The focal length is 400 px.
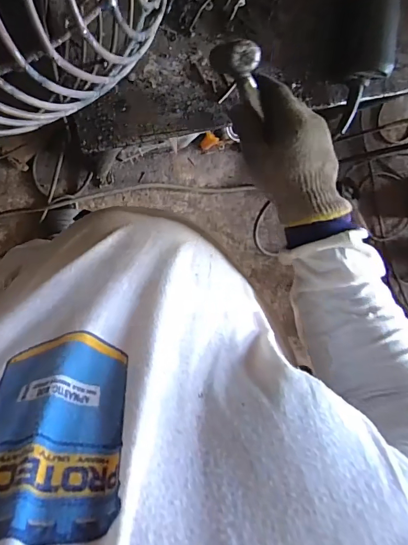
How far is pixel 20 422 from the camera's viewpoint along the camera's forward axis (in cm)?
19.3

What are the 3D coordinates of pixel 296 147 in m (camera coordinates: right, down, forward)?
(0.085, -0.121, 0.372)

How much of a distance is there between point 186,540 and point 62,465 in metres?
0.06

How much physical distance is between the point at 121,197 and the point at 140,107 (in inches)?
35.36

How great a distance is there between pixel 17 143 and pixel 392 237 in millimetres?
1351

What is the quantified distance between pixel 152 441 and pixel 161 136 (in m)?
0.32

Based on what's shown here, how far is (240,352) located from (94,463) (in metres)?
0.14

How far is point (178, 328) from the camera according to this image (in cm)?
28.1

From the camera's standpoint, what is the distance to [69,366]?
22.0 cm

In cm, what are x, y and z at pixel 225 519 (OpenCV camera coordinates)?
(0.6, 9.9, 20.0)

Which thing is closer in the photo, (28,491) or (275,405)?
(28,491)

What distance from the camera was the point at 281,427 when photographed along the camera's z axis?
23.9cm

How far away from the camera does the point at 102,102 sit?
0.40 meters

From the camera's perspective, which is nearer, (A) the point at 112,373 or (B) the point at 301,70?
(A) the point at 112,373

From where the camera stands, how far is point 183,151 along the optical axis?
1.31 m

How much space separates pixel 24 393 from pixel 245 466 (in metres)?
0.11

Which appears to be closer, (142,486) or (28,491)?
(28,491)

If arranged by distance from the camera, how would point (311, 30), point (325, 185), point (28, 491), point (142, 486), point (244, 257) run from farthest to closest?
point (244, 257), point (311, 30), point (325, 185), point (142, 486), point (28, 491)

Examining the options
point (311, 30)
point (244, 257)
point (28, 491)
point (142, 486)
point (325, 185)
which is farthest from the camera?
point (244, 257)

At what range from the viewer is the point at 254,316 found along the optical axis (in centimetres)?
36.6

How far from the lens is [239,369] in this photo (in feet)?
0.95

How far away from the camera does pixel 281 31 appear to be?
0.46 m

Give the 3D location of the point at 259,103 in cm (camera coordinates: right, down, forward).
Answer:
(5.7, -17.6, 39.4)
